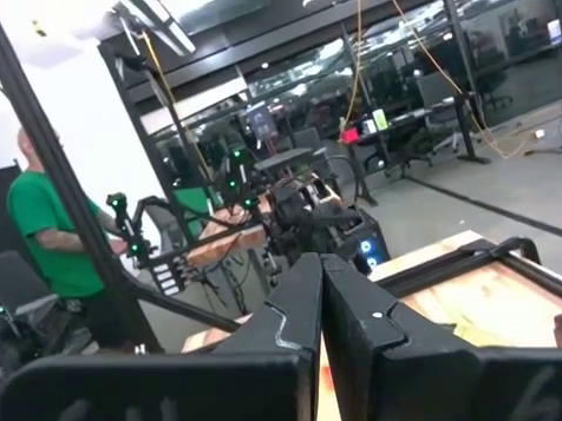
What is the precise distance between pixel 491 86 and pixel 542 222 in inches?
113.18

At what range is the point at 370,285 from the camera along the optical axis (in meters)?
0.08

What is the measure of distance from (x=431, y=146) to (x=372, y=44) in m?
1.56

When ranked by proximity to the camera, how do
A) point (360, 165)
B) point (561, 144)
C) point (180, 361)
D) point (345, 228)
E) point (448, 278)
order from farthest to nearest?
point (360, 165)
point (561, 144)
point (448, 278)
point (345, 228)
point (180, 361)

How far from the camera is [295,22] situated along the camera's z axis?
471.4cm

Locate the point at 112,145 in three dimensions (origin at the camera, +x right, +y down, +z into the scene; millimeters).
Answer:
(-1188, -460, 2728)

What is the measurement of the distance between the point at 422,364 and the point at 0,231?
365.5cm

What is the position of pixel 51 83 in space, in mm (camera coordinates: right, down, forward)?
(-1592, -886, 2669)

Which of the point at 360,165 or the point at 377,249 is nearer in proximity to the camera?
the point at 377,249

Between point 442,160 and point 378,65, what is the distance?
1.57 meters

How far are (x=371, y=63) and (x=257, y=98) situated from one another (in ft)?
4.91

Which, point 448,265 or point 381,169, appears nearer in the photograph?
point 448,265

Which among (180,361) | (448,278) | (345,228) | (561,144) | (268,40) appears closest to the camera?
(180,361)

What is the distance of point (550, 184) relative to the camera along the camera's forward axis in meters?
3.19

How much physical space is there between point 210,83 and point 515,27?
382.3 centimetres

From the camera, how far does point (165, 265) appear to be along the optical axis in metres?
1.97

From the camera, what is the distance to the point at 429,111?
4.64 metres

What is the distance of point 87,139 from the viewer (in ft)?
8.92

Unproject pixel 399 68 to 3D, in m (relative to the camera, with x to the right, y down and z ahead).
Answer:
(1.489, -1.776, 4.747)

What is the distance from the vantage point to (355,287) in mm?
83

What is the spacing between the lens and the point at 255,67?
4.88 metres

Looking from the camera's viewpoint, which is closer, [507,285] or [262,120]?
[507,285]

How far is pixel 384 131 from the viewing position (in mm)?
4534
